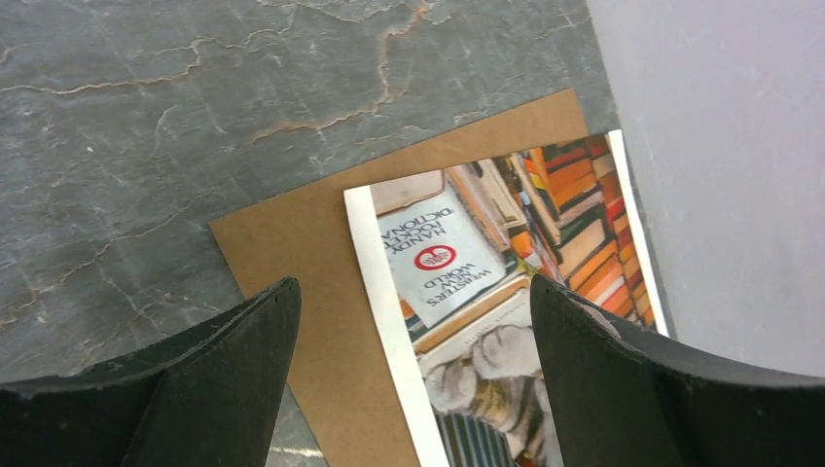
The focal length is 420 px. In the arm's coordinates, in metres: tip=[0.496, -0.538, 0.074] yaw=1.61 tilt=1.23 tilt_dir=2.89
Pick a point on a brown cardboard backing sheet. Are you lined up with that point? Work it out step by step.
Brown cardboard backing sheet: at (284, 237)
Going straight down, the gripper lands at: (347, 298)
Error right in the image ≈ -0.030 m
Error up in the image ≈ 0.022 m
Image right, in the arm's axes = (cos(yaw), sin(yaw)) = (cos(1.61), sin(1.61)) = (-0.039, 0.999)
Image up, in the arm's axes = (-sin(yaw), cos(yaw)) = (-0.999, -0.039)
Move = error right * image right + error up * image up = -0.030 * (-0.039, 0.999) + 0.022 * (-0.999, -0.039) = (-0.021, -0.031) m
New position = tip + move = (0.496, -0.538) + (-0.021, -0.031) = (0.475, -0.569) m
Distance to move = sqrt((-0.021)^2 + (-0.031)^2) = 0.037 m
Lined up (within 0.02 m)? 0.037 >= 0.02, so no
